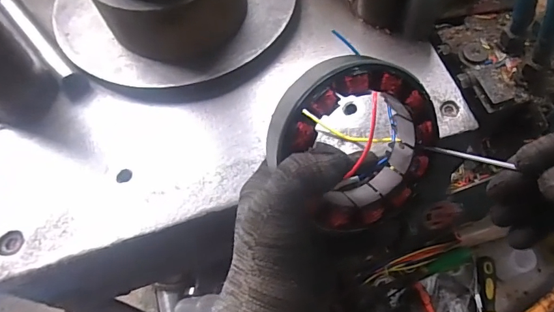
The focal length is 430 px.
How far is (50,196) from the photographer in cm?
43.5

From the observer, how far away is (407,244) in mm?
773

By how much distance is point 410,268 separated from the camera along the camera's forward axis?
759mm

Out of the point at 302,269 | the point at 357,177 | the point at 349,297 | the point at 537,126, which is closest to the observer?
the point at 302,269

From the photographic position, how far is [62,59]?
0.481 meters

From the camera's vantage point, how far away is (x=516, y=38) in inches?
20.34

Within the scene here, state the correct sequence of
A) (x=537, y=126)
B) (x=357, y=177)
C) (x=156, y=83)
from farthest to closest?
(x=537, y=126) > (x=156, y=83) > (x=357, y=177)

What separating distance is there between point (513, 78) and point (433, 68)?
0.531 feet

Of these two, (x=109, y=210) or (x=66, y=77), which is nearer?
(x=109, y=210)

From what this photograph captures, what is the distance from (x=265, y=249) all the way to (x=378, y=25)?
1.121 ft

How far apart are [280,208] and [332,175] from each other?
3.7 centimetres

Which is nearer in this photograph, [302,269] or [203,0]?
[302,269]

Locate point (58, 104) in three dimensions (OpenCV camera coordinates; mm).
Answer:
(-216, -54, 486)

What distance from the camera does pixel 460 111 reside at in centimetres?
42.0

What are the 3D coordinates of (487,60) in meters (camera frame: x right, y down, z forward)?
(0.287, -0.130, 0.541)

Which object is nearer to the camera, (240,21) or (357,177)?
(357,177)

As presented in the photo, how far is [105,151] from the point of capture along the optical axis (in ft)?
1.483

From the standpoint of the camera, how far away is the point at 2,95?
1.488 ft

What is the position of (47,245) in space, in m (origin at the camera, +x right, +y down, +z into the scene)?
(-0.190, 0.075, 0.413)

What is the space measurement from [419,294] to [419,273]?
48 mm

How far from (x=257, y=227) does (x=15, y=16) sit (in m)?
0.434

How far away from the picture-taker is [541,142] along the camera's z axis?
229mm

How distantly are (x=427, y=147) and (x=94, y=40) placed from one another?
38.0 centimetres
